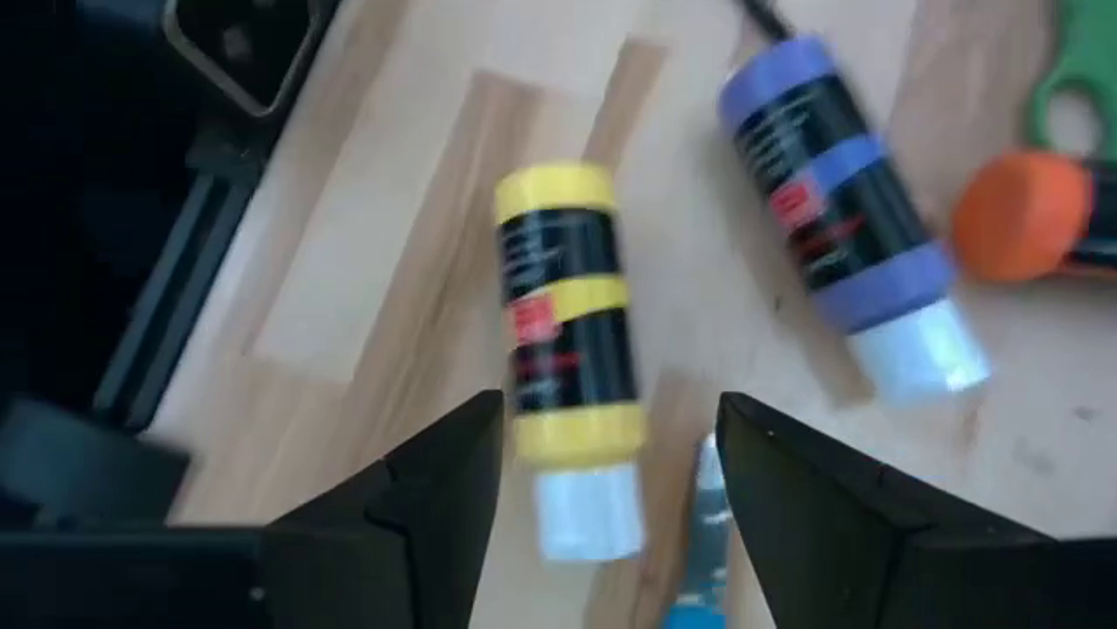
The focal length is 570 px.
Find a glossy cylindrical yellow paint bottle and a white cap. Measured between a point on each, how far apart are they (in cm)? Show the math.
Glossy cylindrical yellow paint bottle: pixel (576, 400), depth: about 13.7 cm
White cap: pixel (587, 498), depth: about 13.9 cm
Gap across the image: about 2.4 cm
Depth gap = 13.9 - 13.7 = 0.2 cm
Distance = sqrt(gap across the image^2 + depth gap^2) = sqrt(2.4^2 + 0.2^2) = 2.4 cm
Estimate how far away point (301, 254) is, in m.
0.18
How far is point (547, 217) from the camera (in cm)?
14.4
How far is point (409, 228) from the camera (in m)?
0.18
